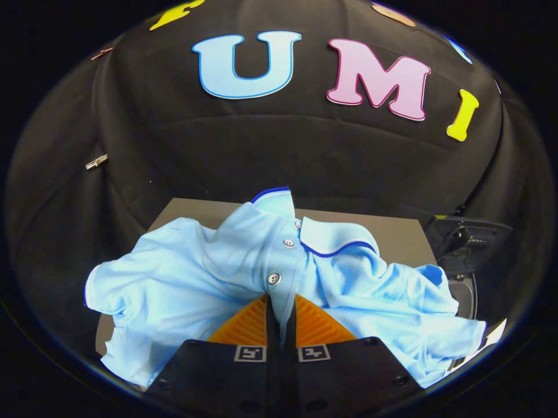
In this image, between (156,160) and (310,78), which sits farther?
(156,160)

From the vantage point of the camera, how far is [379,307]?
0.344ft

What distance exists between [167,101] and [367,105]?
699 mm

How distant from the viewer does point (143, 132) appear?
21.58 inches

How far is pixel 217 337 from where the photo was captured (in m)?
0.068

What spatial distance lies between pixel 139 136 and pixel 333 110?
2.516ft

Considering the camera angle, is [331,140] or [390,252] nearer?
[390,252]

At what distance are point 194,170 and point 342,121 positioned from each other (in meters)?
0.608

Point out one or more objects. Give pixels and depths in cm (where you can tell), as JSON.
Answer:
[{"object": "table", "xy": [400, 235], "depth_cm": 20.7}, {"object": "shirt", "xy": [232, 273]}, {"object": "collar", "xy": [333, 238]}]

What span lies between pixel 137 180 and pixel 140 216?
233 mm

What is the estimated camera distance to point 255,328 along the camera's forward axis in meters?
0.080

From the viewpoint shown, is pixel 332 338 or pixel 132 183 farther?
pixel 132 183

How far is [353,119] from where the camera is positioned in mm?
537

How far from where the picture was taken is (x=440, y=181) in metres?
0.648

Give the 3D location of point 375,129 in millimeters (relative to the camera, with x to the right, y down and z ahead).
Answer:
(344, -332, 548)

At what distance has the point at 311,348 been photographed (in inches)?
2.31

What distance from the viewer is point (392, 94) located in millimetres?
428

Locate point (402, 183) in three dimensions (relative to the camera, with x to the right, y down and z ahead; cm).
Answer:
(55.1, -13.3, 69.9)
